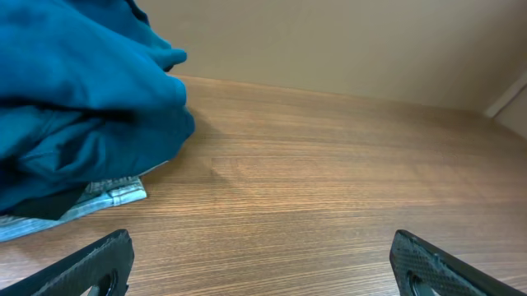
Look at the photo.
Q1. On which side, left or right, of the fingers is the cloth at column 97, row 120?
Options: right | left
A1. left

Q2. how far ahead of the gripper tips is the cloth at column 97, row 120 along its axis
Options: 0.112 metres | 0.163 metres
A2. 0.163 metres

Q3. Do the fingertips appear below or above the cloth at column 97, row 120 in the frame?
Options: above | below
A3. below

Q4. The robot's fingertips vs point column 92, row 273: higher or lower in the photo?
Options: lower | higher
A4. higher

